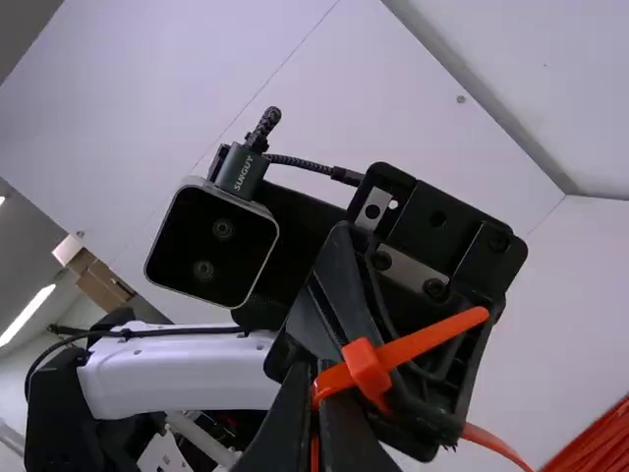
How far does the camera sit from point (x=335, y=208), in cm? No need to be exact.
~17 centimeters.
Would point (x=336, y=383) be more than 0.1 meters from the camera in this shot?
No.
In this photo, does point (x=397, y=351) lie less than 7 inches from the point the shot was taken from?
Yes.
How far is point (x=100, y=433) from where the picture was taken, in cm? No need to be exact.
~29 centimeters.
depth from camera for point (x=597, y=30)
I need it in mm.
~466 millimeters.
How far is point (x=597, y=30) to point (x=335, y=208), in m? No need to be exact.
~0.51 meters.
